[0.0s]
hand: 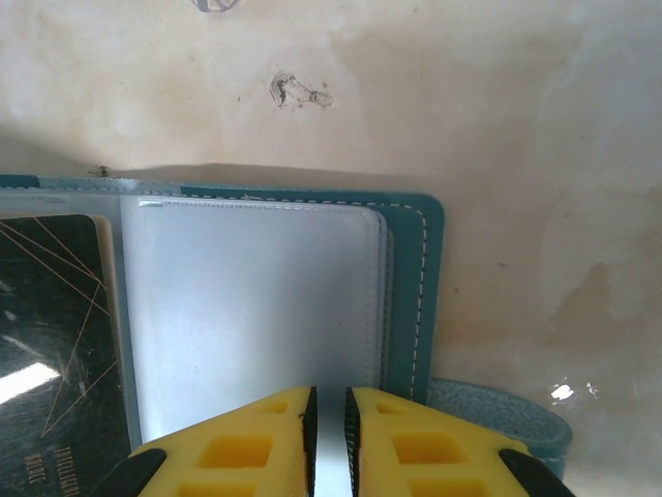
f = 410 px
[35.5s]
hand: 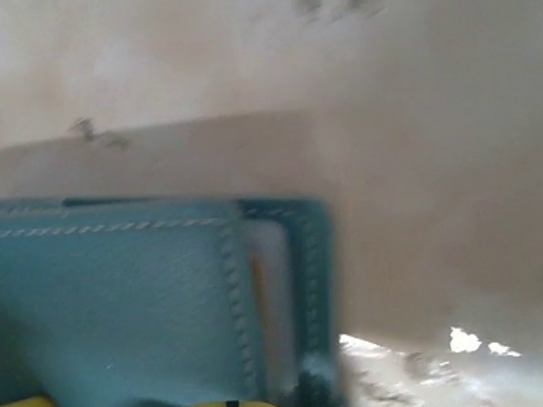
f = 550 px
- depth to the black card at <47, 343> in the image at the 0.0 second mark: 9.7 cm.
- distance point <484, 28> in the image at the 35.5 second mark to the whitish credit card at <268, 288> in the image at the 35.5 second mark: 5.6 cm.
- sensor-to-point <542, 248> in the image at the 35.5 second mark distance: 9.8 cm.
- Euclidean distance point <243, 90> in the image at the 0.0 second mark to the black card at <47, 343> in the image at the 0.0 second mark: 7.6 cm.
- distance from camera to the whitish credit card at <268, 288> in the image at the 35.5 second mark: 9.9 cm.
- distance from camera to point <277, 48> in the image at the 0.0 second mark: 8.7 cm.
